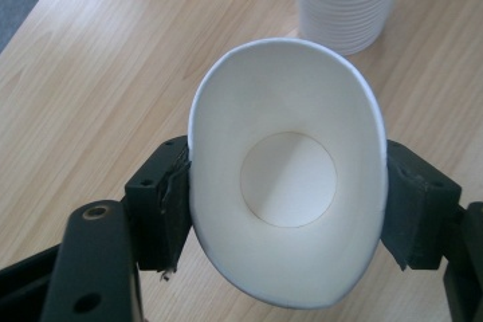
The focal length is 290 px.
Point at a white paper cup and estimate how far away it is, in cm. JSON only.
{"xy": [341, 23], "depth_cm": 20.4}
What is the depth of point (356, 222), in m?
0.10
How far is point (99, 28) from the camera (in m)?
0.30
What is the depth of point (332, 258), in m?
0.10
